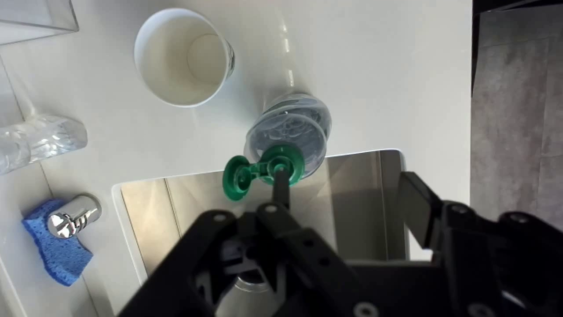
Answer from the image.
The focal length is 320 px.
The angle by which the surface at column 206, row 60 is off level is 4°.
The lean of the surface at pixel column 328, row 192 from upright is 89°.
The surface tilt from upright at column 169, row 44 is 2°.
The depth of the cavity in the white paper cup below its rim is 0.11 m.
